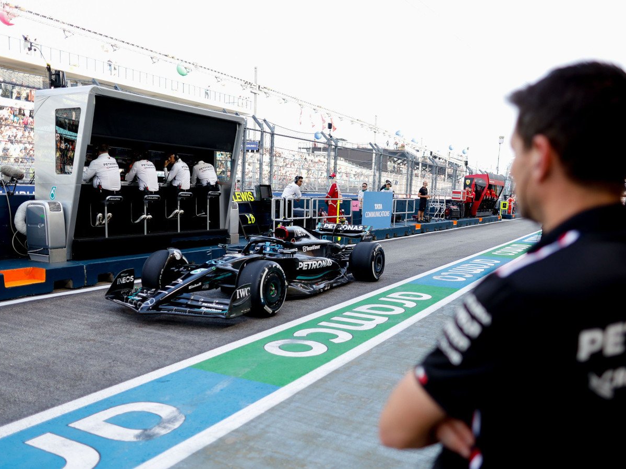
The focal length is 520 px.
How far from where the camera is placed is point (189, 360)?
4.70m

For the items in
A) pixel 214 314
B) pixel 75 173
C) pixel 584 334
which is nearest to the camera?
pixel 584 334

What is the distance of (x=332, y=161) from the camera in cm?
1686

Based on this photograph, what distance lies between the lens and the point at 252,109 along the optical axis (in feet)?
107

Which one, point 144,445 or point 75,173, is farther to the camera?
point 75,173

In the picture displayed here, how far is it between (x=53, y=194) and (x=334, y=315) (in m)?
5.04

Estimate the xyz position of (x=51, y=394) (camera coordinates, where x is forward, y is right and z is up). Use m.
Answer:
(3.89, -1.94, -1.19)

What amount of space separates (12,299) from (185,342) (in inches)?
123

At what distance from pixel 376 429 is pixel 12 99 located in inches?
419

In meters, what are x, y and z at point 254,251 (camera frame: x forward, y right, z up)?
(7.14, -0.80, -0.24)

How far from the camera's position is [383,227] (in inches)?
678

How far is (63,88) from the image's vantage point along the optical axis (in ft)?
26.5

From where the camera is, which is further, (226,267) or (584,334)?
(226,267)

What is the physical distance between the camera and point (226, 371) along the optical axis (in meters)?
4.43

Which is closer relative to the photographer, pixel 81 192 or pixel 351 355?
pixel 351 355

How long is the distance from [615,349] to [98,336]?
5.28m

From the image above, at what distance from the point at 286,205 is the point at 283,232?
18.3 feet

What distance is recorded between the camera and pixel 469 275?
969 centimetres

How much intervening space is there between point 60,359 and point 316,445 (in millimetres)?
2678

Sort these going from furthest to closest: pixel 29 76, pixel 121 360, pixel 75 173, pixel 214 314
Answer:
1. pixel 29 76
2. pixel 75 173
3. pixel 214 314
4. pixel 121 360

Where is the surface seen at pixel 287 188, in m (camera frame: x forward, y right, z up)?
(13.35, -0.66, 1.19)

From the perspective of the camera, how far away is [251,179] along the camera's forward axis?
1434 centimetres

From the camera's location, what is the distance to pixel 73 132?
26.3 ft
